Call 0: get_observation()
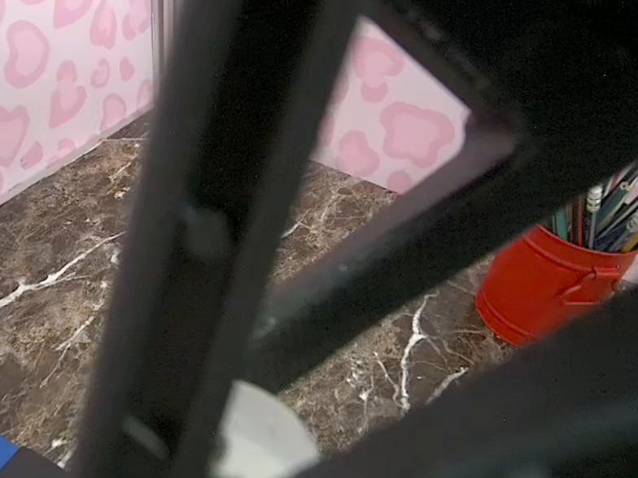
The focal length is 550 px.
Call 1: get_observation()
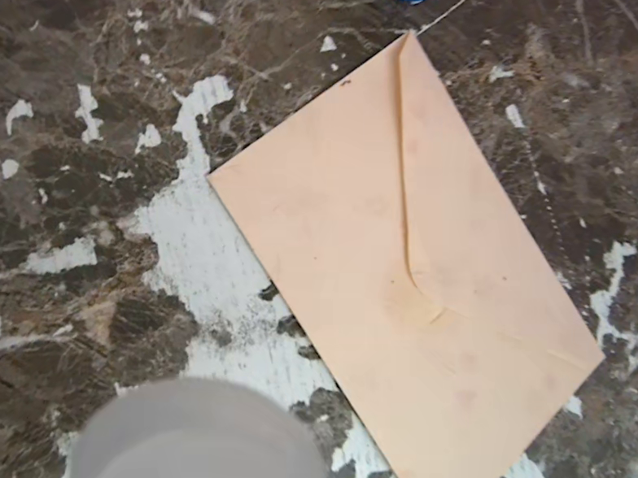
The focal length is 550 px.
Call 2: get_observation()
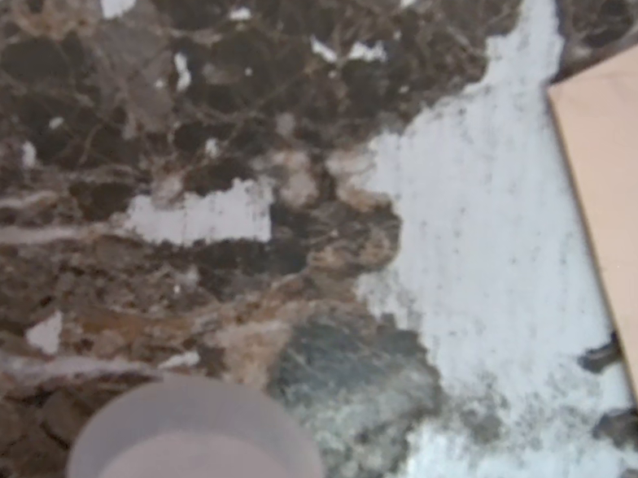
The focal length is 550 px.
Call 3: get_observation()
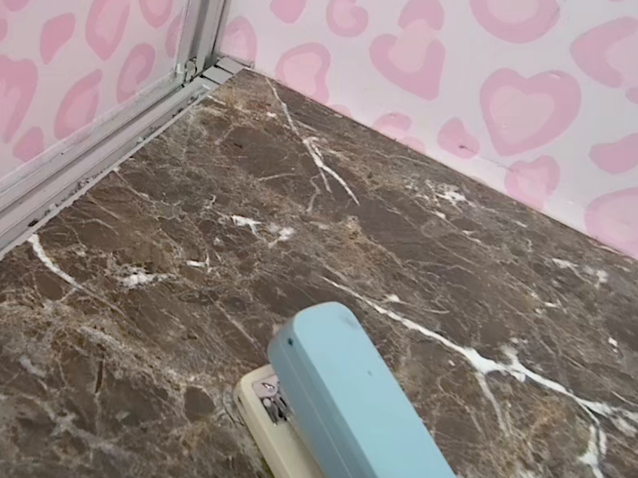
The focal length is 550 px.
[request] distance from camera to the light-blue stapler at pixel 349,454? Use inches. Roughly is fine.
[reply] 8
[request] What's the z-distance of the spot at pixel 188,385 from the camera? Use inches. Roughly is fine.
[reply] 10
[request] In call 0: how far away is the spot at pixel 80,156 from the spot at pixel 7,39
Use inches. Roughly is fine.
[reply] 6
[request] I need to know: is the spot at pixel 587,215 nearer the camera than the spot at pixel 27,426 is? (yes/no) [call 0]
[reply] No.
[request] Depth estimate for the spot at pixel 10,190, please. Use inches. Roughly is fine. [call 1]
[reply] 7
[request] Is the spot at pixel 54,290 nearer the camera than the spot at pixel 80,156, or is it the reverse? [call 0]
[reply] spot at pixel 54,290
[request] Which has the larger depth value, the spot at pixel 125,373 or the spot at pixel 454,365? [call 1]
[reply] spot at pixel 454,365
